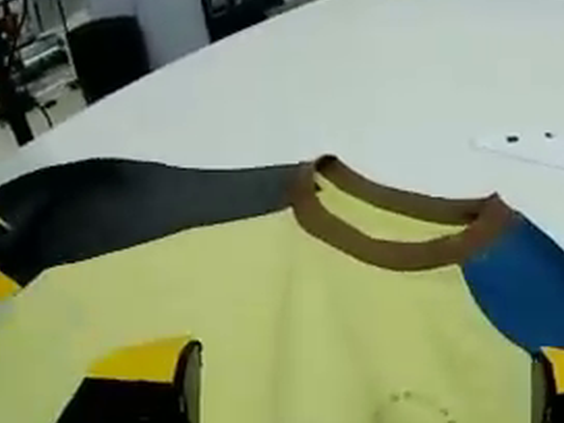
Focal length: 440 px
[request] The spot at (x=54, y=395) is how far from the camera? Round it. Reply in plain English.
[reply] From the lens, the spot at (x=54, y=395) is about 0.20 m away.
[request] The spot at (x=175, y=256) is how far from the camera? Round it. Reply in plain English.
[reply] From the lens, the spot at (x=175, y=256) is about 0.27 m away.
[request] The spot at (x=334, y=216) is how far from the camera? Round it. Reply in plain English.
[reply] From the lens, the spot at (x=334, y=216) is about 0.27 m away.
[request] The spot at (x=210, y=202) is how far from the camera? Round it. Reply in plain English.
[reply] From the lens, the spot at (x=210, y=202) is about 0.31 m away.
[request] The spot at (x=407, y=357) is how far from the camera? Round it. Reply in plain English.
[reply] From the lens, the spot at (x=407, y=357) is about 0.19 m away.
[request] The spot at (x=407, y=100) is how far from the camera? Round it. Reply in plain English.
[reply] From the lens, the spot at (x=407, y=100) is about 0.39 m away.
